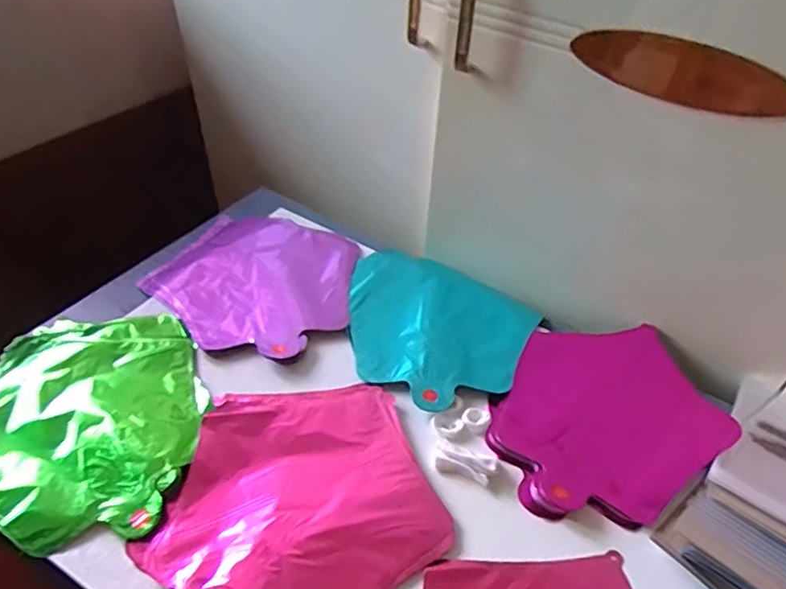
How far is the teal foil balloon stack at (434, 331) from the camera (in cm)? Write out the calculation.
Edges: (349, 289), (516, 369)
Actual size ≈ 21.1 cm
Apparent size = √((516 − 349)² + (369 − 289)²) = 185 px
Focal length ≈ 590 px
Distance from the camera = focal length × actual size ÷ apparent size = 590 × 21.1 ÷ 185 = 67.3 cm
